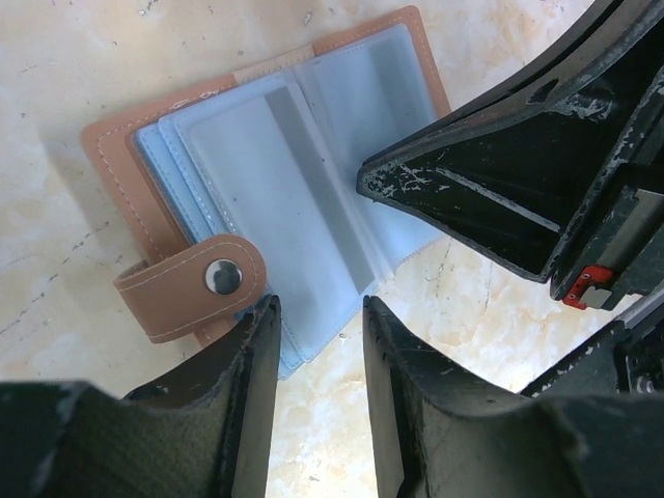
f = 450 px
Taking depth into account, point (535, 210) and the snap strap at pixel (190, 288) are one hundred fifteen millimetres apart.
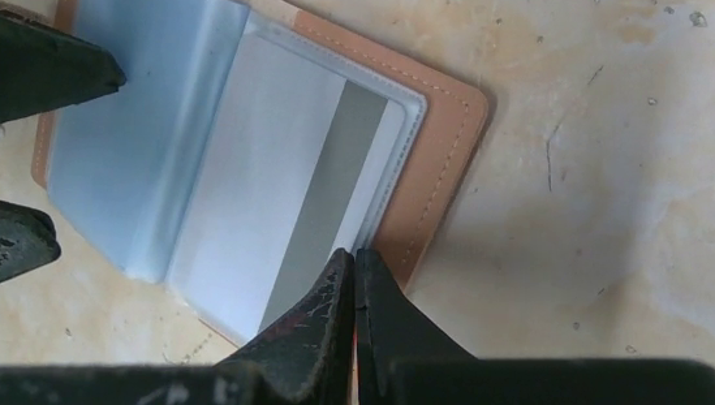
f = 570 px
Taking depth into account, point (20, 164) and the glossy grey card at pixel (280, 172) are one hundred thirty-nine millimetres apart.
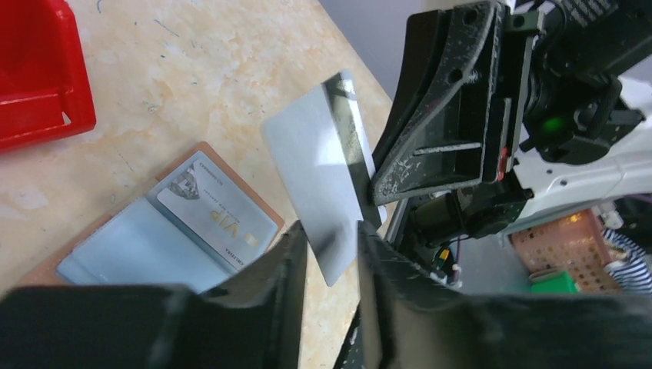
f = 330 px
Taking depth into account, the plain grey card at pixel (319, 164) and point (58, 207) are one hundred seventy millimetres apart.
